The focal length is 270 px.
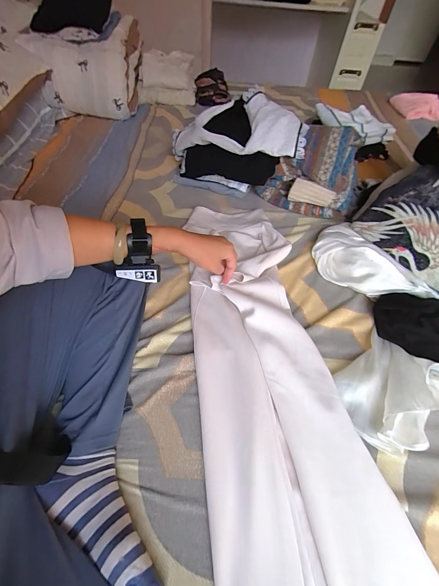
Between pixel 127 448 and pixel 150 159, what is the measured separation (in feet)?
2.85

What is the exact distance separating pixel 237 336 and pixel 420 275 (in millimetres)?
377

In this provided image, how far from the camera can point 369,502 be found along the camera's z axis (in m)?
0.35

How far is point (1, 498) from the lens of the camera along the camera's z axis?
1.051ft

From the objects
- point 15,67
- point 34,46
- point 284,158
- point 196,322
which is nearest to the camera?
point 196,322

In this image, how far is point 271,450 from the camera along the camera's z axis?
1.288ft

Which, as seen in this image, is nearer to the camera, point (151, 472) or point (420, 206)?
point (151, 472)

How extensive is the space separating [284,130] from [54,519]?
0.84 m

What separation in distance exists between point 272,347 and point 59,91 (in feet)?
3.96

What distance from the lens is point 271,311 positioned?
1.653 feet

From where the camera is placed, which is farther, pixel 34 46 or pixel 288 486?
pixel 34 46

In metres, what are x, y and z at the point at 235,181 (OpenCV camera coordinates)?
(0.046, -0.312, 0.766)

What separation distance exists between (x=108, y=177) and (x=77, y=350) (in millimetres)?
687

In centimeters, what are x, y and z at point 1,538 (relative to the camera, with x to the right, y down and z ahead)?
(-23.9, 27.0, 30.0)

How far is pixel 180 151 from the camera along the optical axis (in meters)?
0.81

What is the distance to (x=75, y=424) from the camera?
0.40m

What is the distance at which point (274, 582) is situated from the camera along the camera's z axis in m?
0.31

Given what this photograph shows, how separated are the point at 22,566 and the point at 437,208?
0.84 m

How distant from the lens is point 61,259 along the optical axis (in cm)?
36.8

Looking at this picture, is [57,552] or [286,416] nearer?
[57,552]

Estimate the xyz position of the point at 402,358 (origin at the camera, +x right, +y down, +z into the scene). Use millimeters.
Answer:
(329, 118, 491)

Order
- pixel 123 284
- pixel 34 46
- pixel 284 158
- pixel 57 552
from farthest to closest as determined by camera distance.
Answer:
pixel 34 46 > pixel 284 158 > pixel 123 284 > pixel 57 552

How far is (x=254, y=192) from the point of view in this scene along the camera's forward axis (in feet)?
2.60
